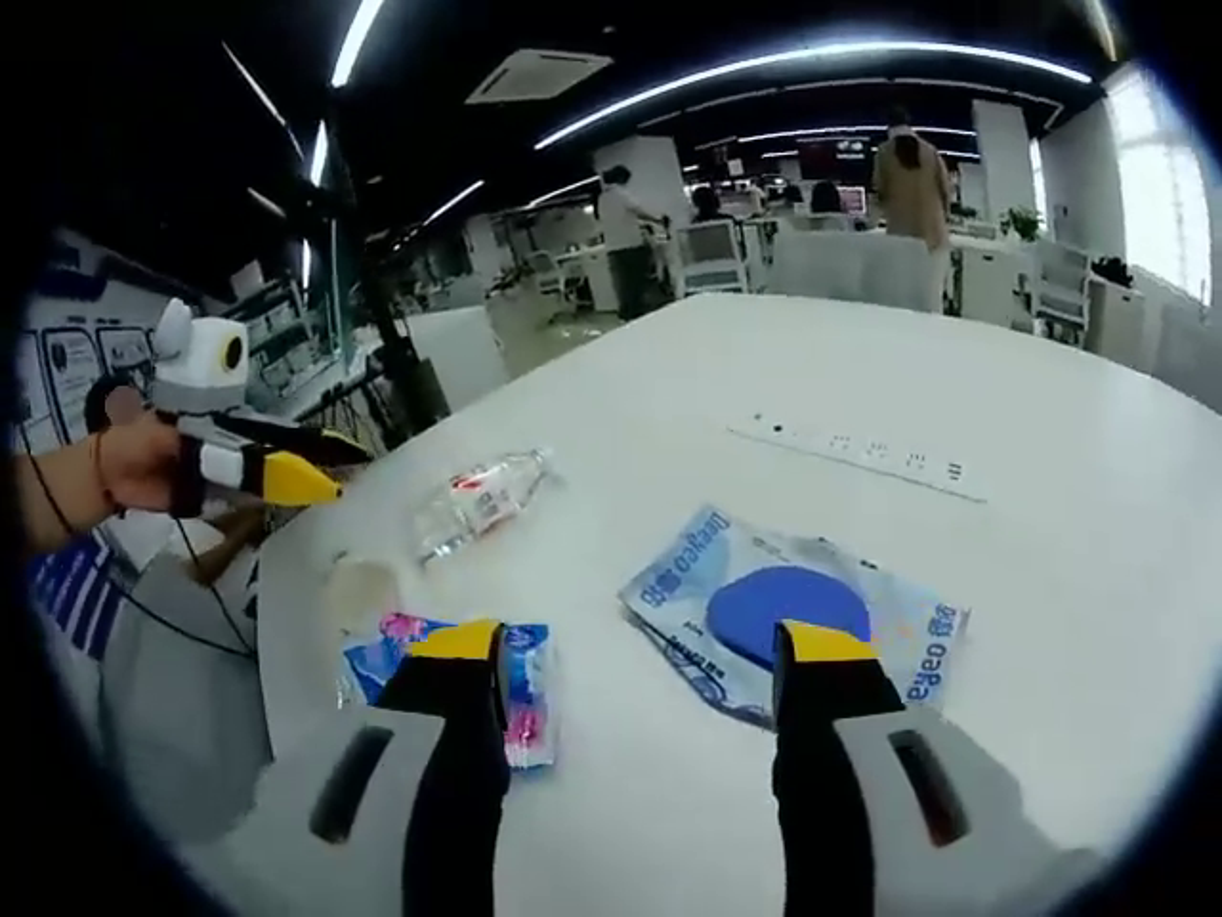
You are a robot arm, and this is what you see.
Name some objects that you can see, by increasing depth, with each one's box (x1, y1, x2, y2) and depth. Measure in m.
blue white plastic packet: [344, 611, 556, 770]; 0.180 m
blue oval object: [706, 565, 871, 669]; 0.230 m
blue white plastic packet: [619, 504, 968, 726]; 0.267 m
white power strip: [727, 415, 987, 502]; 0.343 m
clear plastic bottle: [412, 449, 550, 562]; 0.345 m
office chair: [855, 233, 941, 313]; 0.767 m
office chair: [769, 231, 869, 302]; 0.905 m
office chair: [676, 220, 748, 298]; 2.590 m
office chair: [527, 250, 563, 300]; 4.586 m

